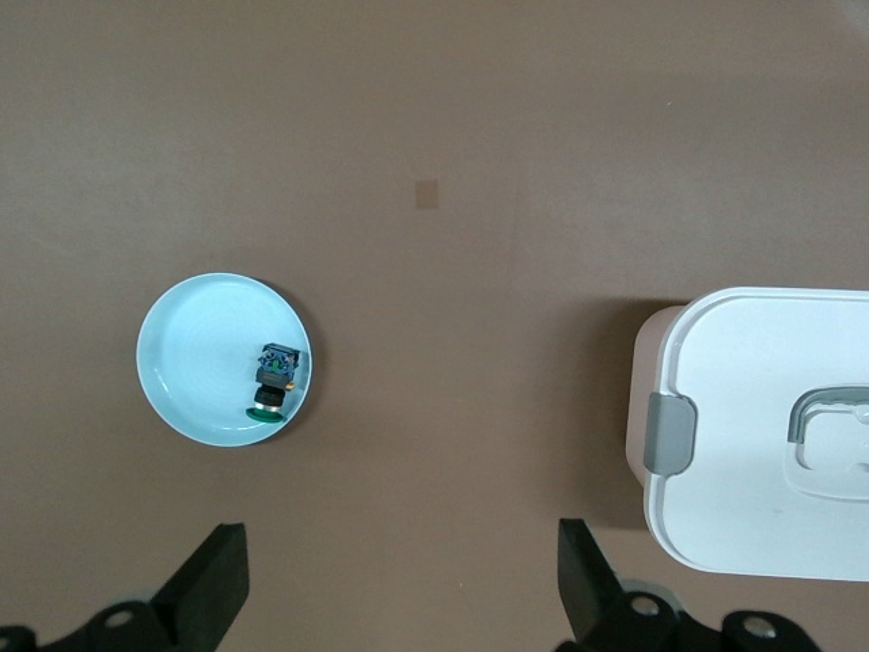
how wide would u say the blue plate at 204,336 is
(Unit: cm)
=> 18.2
